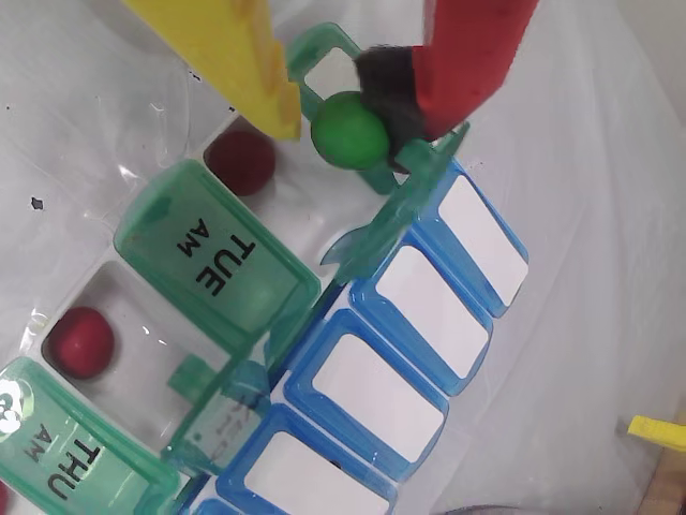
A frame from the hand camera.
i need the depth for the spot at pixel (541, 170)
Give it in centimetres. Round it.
14 centimetres

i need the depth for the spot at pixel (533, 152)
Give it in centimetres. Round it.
14 centimetres

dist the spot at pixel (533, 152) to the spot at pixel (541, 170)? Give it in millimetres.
11 millimetres

